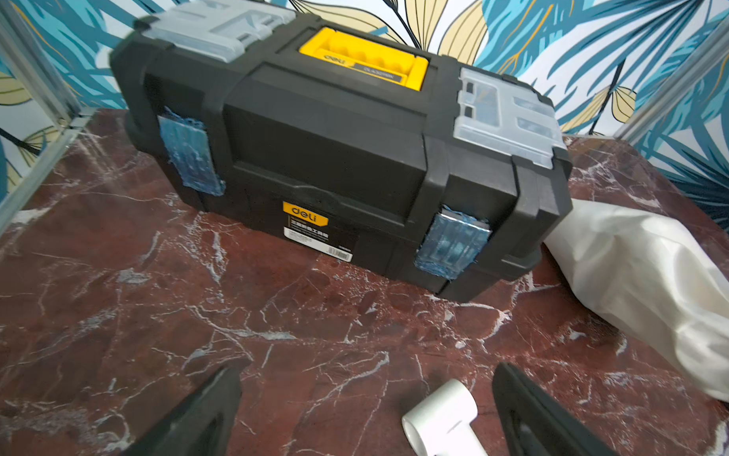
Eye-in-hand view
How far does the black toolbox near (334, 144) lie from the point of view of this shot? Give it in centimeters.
20.7
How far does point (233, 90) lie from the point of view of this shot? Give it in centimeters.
20.8
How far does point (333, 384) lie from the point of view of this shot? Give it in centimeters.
25.9
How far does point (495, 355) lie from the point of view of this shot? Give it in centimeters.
30.1
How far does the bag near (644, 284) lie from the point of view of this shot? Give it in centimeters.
26.4
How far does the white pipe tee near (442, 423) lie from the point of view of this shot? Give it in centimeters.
22.5
